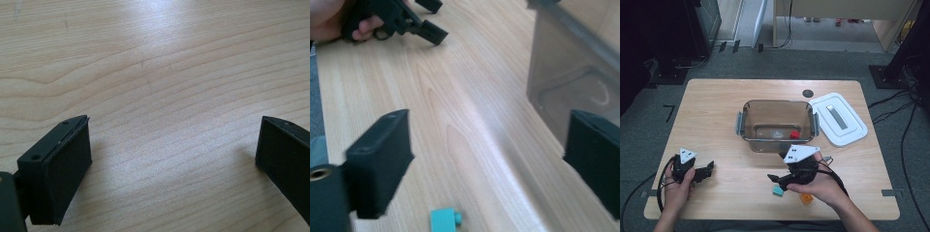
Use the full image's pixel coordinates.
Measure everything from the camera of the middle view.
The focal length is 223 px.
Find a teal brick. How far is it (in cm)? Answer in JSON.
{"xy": [444, 220], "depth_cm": 18.0}
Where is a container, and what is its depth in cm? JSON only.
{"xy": [612, 63], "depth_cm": 11.8}
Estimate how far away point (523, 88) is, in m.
0.28
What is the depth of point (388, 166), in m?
0.07
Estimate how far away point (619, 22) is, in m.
0.34
